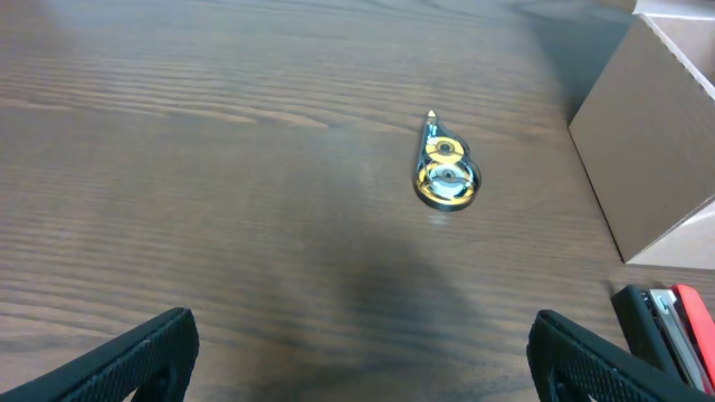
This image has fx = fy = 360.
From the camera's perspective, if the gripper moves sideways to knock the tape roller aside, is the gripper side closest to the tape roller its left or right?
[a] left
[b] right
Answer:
b
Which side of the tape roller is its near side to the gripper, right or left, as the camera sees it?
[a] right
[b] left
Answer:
b
